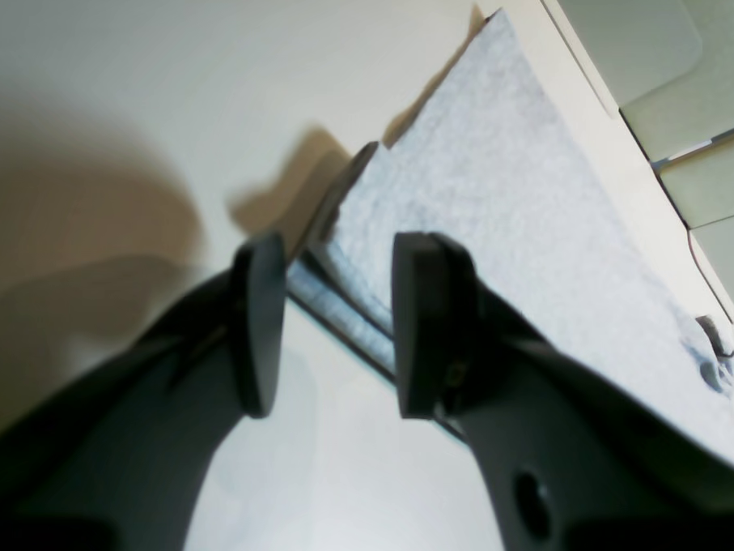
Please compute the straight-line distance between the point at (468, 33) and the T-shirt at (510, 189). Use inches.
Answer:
5.2 in
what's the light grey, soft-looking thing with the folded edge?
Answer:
a folded piece of fabric
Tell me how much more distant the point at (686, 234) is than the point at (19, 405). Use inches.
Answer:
22.5 in
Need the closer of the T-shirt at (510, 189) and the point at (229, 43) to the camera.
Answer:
The point at (229, 43)
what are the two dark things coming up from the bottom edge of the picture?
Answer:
the gripper's fingers
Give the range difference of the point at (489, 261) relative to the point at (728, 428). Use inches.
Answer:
-7.9 in
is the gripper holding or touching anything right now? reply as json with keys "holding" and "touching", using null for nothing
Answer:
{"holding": null, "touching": null}
